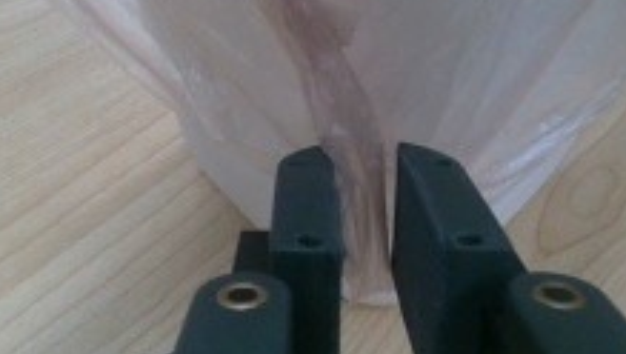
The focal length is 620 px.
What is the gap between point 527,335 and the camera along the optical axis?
0.220 feet

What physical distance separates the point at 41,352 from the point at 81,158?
0.069 m

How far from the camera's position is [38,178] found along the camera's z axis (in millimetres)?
208

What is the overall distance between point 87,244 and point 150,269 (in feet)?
0.075

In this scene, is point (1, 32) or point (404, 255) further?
point (1, 32)

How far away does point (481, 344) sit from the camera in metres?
0.081

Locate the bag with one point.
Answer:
(324, 35)

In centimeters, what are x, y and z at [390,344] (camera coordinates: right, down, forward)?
(2.2, 4.8, 17.8)

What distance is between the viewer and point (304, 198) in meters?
0.091

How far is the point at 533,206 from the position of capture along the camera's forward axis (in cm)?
20.6

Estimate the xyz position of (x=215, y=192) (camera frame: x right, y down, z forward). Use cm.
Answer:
(-3.2, 0.5, 20.7)

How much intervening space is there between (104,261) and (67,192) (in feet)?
0.101

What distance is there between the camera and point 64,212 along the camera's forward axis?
20.1 centimetres

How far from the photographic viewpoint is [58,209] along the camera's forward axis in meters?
0.202

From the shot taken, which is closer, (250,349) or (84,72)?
(250,349)

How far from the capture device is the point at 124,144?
0.714 feet

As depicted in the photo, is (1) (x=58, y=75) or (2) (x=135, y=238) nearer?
(2) (x=135, y=238)

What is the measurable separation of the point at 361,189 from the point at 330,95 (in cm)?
2.0
